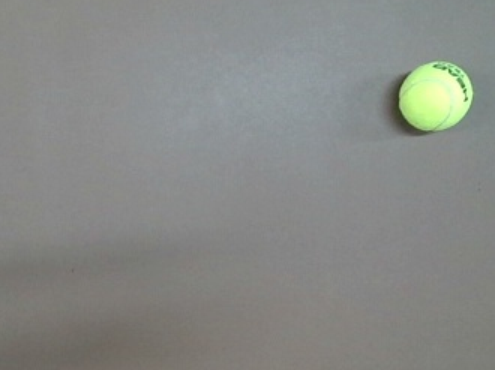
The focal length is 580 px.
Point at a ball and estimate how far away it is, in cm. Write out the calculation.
Location: (437, 93)
Opposite edges: (436, 62), (436, 131)
Size in the image = 131 - 62 = 69 px
Actual size ≈ 6.5 cm
Depth = focal length * actual size / size in the image = 580 * 6.5 / 69 = 54.6 cm
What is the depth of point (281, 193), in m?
0.623
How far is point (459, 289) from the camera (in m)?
0.636
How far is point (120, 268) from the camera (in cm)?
64.0
